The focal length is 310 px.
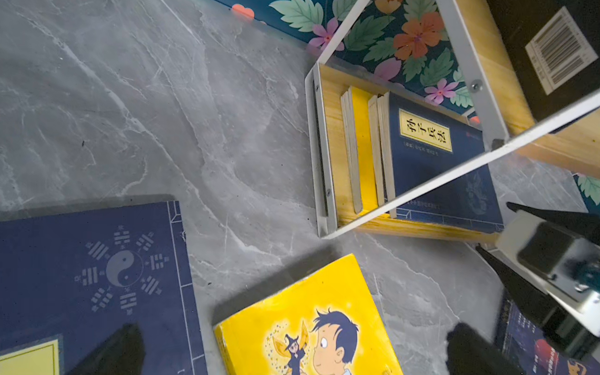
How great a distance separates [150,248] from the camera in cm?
24.7

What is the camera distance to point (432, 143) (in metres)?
0.36

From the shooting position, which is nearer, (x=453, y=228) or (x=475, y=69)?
(x=475, y=69)

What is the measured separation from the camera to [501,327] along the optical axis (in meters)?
0.42

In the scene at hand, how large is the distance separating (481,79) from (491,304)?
1.183ft

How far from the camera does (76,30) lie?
0.29m

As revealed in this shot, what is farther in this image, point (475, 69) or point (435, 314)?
point (435, 314)

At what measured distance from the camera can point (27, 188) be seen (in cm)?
22.9

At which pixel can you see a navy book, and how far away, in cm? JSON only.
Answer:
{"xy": [72, 305], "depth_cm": 21.0}

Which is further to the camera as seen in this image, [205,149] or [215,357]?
[205,149]

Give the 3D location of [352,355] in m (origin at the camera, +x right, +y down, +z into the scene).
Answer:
(0.048, 0.142, 0.295)

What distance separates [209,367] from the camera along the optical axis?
251 millimetres

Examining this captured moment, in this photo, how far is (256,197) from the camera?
12.52 inches

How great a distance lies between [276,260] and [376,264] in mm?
126

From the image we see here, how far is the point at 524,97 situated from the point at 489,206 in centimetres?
22.9

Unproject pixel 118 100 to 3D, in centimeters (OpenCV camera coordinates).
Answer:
(-16.9, -7.7, 28.4)

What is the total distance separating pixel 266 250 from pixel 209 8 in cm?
29.2

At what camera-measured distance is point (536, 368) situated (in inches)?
15.99

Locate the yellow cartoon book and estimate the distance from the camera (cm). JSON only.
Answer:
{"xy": [318, 359], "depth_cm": 28.0}
